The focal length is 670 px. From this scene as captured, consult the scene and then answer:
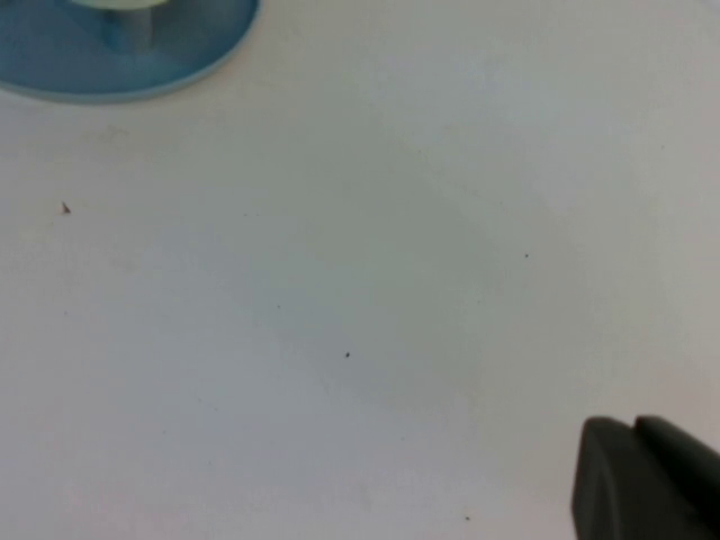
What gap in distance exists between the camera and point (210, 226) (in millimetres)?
316

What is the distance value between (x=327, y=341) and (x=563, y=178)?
6.97 inches

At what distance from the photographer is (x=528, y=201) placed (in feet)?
1.217

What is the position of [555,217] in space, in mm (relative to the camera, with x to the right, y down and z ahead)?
(110, -38, 370)

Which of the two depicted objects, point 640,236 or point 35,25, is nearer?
point 35,25

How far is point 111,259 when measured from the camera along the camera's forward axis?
29.6 centimetres

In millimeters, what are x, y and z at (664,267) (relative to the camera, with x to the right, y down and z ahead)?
(169, -11, 371)

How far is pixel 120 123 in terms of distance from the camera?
332 mm

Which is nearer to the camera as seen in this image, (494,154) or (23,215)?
(23,215)

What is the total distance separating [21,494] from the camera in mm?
245

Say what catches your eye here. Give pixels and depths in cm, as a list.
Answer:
- bare white table (360,282): 32.0 cm

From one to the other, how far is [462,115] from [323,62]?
0.280 feet

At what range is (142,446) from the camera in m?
0.262

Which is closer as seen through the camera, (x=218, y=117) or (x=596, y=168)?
(x=218, y=117)

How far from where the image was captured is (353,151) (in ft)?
1.176

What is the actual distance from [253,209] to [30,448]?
0.463 feet

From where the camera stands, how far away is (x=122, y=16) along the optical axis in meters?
0.336

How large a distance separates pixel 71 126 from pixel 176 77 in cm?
5.8
